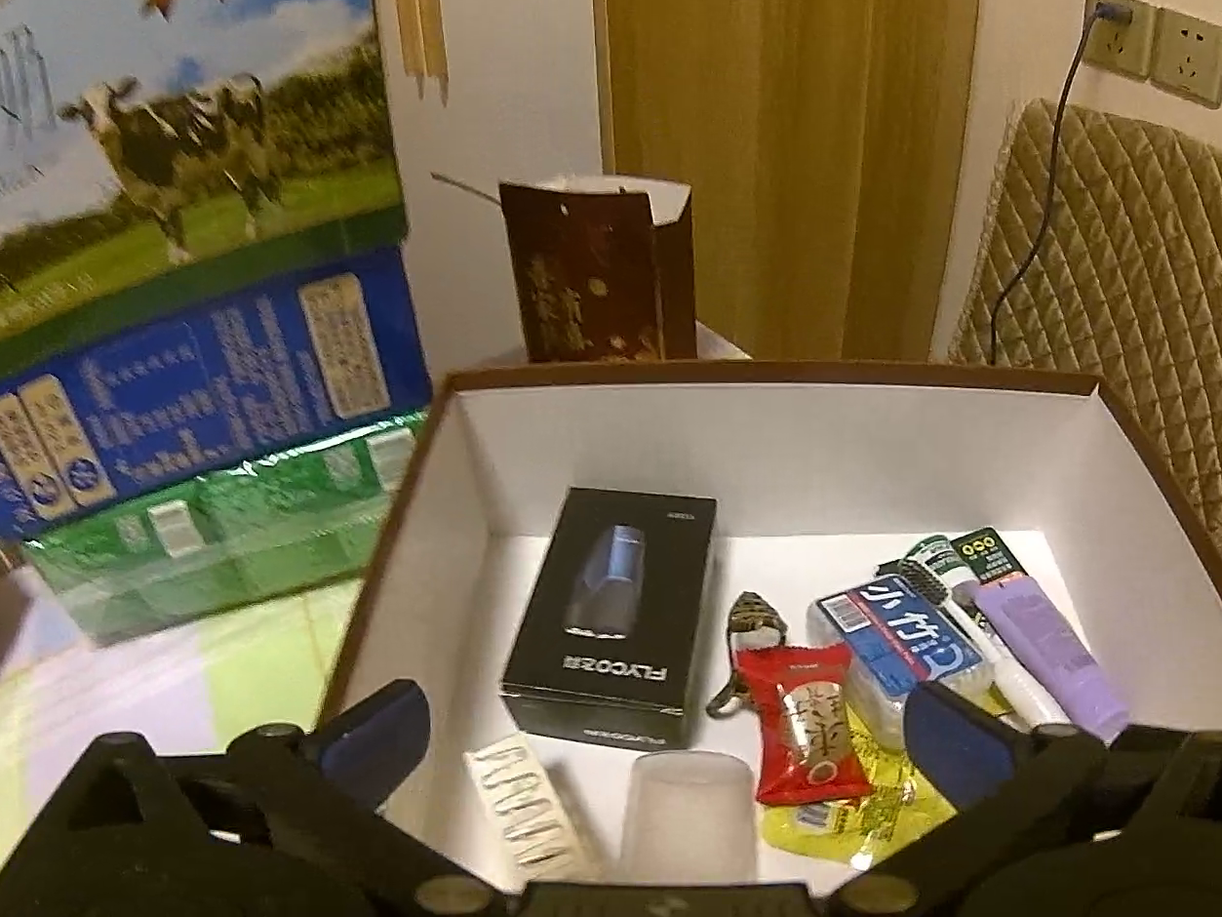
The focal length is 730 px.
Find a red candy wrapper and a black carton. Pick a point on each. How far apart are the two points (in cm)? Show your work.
Red candy wrapper: at (793, 684), depth ≈ 28.8 cm
Black carton: at (610, 627), depth ≈ 31.2 cm
Difference in the image plane ≈ 7.9 cm
Depth difference = 31.2 − 28.8 = 2.4 cm
Total distance = √(difference in the image plane² + depth difference²) = √(7.9² + 2.4²) = 8.3 cm
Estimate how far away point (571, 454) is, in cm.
37.0
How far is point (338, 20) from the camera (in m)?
0.211
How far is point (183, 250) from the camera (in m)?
0.244
